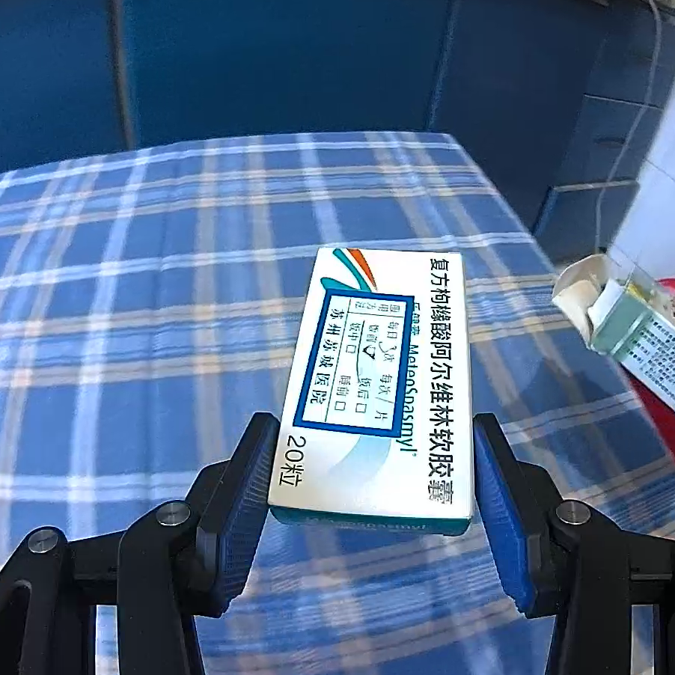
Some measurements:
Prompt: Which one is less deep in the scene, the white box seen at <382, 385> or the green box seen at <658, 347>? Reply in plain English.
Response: Weighing the white box seen at <382, 385> against the green box seen at <658, 347> for camera distance, the nearer is the white box.

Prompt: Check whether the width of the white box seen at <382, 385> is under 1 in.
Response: nope

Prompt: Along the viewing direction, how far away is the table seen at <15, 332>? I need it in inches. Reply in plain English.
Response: The camera sees the table at a depth of 8.6 in.

